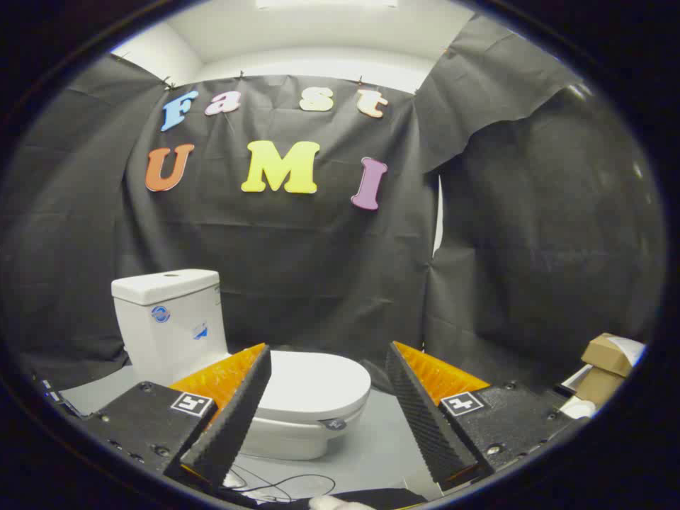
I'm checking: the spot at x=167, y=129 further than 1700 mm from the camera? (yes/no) no
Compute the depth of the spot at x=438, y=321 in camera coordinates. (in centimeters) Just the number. 91.6
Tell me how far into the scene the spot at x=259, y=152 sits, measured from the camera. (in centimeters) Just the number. 103.5
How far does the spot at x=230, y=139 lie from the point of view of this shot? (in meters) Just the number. 0.994
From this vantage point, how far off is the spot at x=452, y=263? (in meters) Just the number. 0.911
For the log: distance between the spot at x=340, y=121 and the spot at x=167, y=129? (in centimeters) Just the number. 110.0
